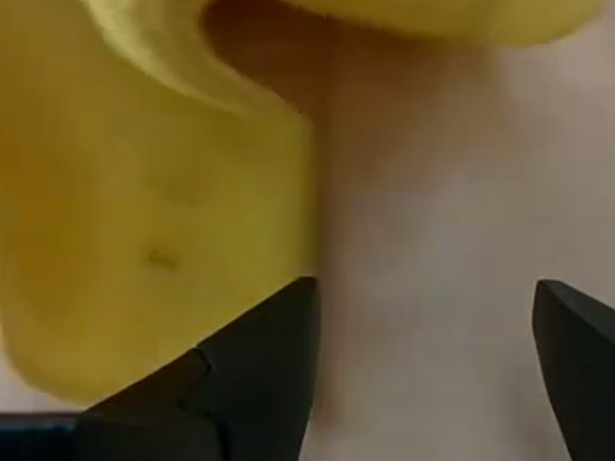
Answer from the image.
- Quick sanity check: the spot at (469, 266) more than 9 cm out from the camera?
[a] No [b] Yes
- [b] Yes
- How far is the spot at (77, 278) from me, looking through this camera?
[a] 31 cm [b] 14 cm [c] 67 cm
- [b] 14 cm
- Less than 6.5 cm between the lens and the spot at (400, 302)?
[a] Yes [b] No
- [b] No
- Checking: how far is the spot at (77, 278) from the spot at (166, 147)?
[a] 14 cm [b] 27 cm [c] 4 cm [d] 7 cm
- [c] 4 cm
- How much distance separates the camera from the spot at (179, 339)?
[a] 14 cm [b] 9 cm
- [a] 14 cm
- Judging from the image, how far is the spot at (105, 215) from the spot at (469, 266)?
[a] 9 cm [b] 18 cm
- [a] 9 cm
